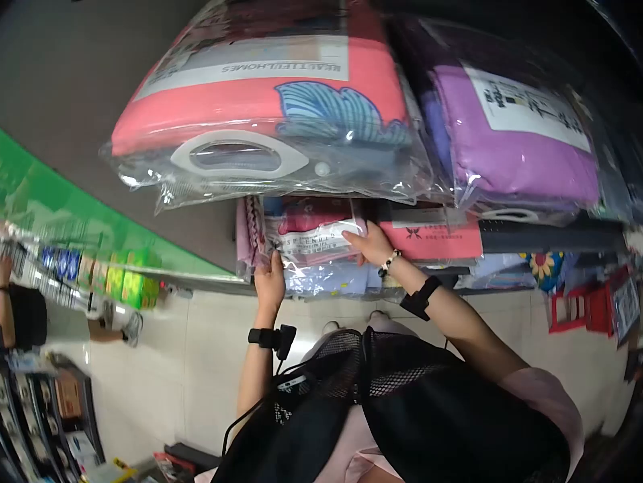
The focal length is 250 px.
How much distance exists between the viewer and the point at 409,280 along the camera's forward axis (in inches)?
16.05

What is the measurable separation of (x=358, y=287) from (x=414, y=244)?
14.71 inches

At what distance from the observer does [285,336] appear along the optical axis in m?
0.445

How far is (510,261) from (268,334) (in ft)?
3.040

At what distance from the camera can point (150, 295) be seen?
109.4 centimetres

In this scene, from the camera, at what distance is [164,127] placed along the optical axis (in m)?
0.153

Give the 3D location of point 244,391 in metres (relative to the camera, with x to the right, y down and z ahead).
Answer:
(-0.125, 0.253, 0.348)

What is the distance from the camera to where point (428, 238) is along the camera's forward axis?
523 millimetres

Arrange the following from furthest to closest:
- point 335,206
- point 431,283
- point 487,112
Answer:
point 335,206 > point 431,283 > point 487,112

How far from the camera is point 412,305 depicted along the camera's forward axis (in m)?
0.421

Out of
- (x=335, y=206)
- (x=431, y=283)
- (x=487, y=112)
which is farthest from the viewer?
(x=335, y=206)

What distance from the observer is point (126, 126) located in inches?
6.03

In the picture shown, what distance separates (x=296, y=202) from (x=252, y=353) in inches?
12.93

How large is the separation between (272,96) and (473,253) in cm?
56.0

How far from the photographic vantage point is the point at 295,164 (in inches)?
6.83

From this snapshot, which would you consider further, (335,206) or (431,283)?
(335,206)

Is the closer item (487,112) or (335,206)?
(487,112)

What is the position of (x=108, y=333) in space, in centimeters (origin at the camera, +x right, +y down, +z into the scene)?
(-126.8, 56.7, 99.6)

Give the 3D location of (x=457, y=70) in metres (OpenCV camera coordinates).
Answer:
(0.153, -0.185, 0.193)

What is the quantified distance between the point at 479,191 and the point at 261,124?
20.3 cm

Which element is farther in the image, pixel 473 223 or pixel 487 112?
pixel 473 223

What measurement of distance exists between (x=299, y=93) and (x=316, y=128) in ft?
0.102

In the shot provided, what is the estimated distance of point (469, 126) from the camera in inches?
7.41
